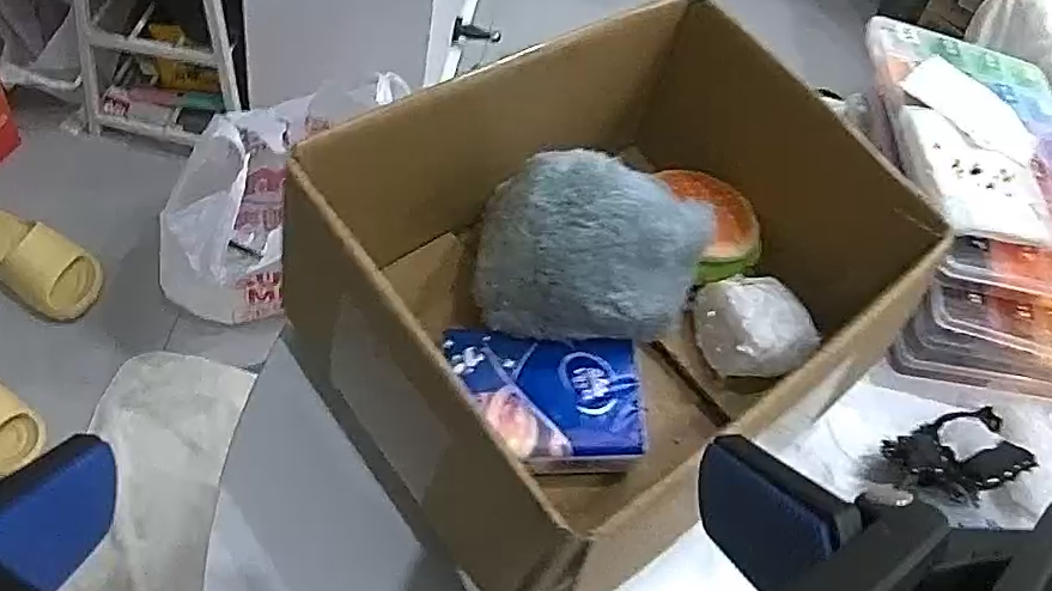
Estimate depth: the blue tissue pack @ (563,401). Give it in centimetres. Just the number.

30.6

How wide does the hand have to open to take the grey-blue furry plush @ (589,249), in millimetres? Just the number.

78

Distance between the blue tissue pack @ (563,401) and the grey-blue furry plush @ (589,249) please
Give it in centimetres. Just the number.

5.6

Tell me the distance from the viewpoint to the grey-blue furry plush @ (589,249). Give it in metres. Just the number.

0.294

